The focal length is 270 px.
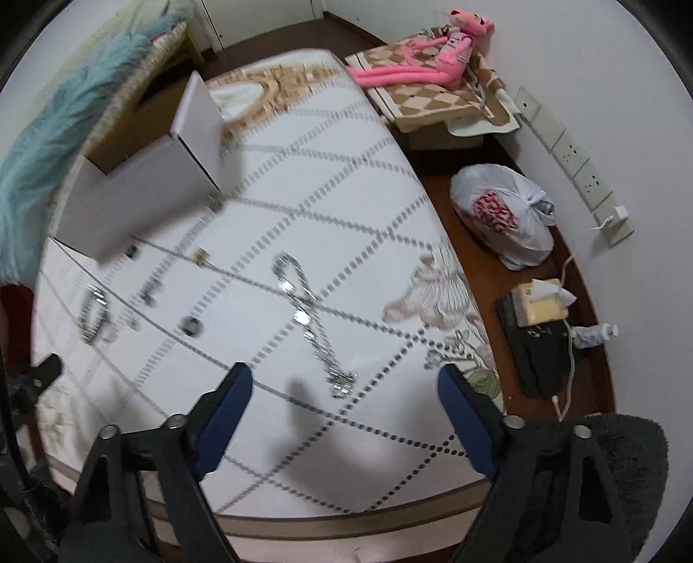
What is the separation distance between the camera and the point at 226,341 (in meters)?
0.162

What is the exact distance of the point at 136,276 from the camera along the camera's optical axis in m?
0.187

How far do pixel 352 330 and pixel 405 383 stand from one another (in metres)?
0.044

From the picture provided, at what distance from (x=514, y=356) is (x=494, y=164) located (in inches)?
19.25

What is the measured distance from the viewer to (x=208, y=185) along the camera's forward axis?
0.615ft

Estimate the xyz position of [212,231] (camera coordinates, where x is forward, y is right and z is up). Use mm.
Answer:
(188, -103, 49)

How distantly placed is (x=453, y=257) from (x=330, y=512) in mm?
184

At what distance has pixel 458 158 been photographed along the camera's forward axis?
28.12 inches

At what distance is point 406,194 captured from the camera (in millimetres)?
179

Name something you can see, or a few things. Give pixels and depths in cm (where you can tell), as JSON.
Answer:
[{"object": "long silver bracelet", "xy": [309, 320]}, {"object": "pink plush toy", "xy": [450, 44]}, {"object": "tissue box", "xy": [541, 304], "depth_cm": 48.8}, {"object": "tied plastic bag", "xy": [502, 213], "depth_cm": 46.2}, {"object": "white box", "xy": [147, 190], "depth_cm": 16.2}]

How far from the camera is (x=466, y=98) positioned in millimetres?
523

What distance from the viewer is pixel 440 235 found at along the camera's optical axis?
16.8 centimetres

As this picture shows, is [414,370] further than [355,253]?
No

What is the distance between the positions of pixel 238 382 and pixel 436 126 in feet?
2.207

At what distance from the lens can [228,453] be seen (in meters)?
0.141

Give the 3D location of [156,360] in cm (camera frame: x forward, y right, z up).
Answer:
(16.3, -14.4, -5.1)

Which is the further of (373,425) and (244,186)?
(244,186)

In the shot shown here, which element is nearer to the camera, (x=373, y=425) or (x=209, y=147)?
(x=373, y=425)
